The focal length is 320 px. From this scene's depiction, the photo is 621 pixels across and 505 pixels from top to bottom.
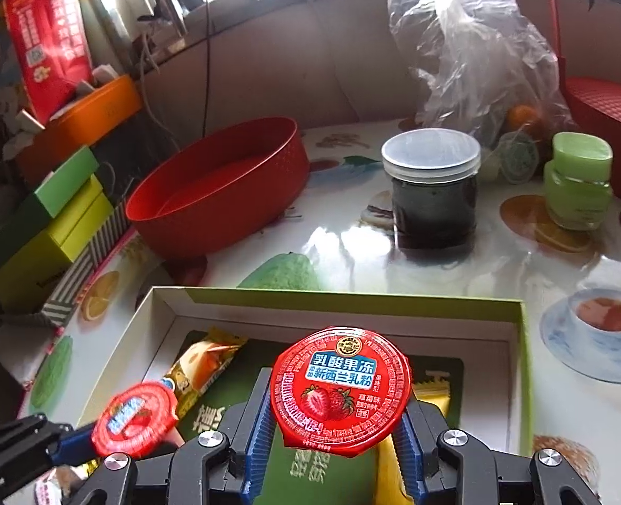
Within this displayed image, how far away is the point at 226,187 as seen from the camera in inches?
10.31

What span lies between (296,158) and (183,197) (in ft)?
0.607

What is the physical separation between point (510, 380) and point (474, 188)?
5.23 inches

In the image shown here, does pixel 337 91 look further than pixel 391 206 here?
Yes

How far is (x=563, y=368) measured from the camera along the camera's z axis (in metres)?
0.123

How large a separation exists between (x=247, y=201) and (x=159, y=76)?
402 mm

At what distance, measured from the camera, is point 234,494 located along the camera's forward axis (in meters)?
0.060

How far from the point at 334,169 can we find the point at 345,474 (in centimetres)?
29.2

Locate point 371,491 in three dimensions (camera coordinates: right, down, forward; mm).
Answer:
(27, 106, 115)

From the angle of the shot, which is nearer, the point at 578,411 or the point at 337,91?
the point at 578,411

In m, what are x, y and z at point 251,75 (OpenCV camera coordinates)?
(-0.095, -0.281, 0.451)

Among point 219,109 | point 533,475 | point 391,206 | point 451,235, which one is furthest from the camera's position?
point 219,109

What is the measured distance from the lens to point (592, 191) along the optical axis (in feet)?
0.523

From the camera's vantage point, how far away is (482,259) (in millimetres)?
196

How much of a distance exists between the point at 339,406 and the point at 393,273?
135mm

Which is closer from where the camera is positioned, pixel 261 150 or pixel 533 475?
pixel 533 475

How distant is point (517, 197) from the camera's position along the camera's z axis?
23.0 cm

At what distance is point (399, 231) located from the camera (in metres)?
0.240

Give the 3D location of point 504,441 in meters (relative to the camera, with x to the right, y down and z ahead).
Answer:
(0.089, 0.084, 0.110)

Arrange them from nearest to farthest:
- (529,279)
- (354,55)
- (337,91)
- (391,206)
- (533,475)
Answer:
1. (533,475)
2. (529,279)
3. (391,206)
4. (354,55)
5. (337,91)

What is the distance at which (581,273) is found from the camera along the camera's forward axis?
159 mm

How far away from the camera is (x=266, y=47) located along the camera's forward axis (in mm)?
415

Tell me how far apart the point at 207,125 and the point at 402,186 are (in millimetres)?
438
